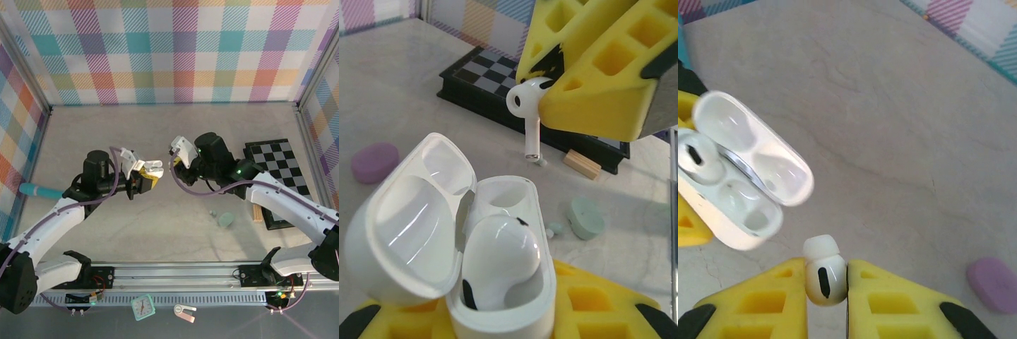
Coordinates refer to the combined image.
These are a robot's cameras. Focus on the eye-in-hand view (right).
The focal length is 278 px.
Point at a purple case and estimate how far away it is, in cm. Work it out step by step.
Position in the image: (996, 285)
Opposite edges: (981, 300), (1013, 273)
Apparent span = √((1013 - 981)² + (300 - 273)²) = 42 px
Real span ≈ 4.6 cm
Distance = focal length × real span / apparent span = 278 × 4.6 / 42 = 30.4 cm
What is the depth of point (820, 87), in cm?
46.0
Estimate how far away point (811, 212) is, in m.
0.353
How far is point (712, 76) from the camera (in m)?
0.467
